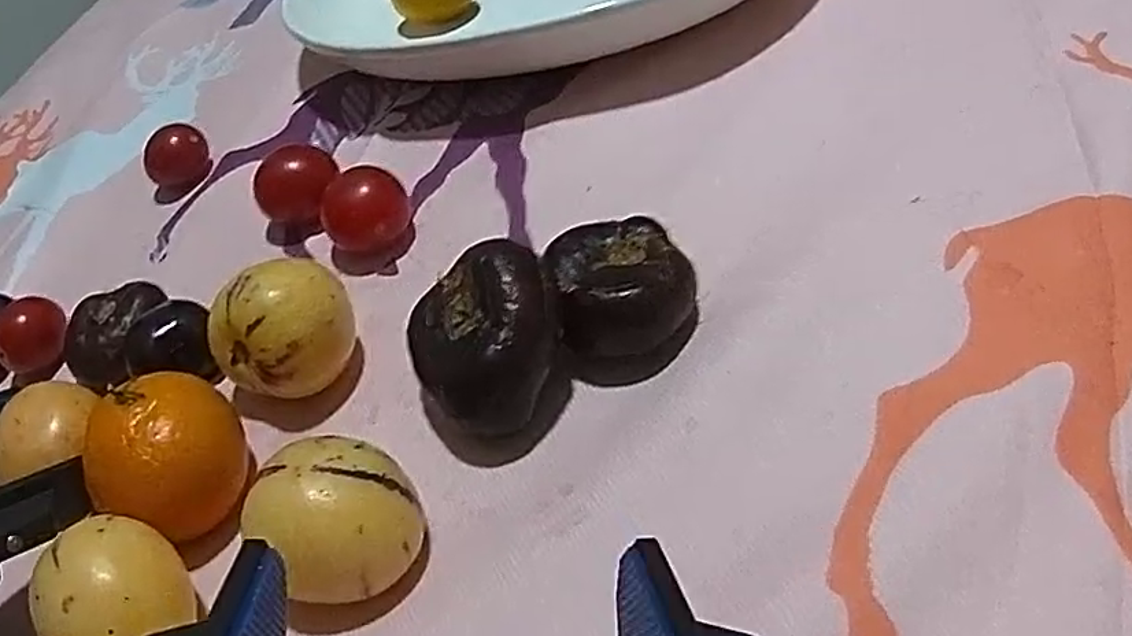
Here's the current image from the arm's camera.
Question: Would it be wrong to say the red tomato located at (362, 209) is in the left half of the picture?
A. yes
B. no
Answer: B

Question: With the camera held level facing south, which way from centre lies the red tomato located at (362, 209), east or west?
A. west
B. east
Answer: B

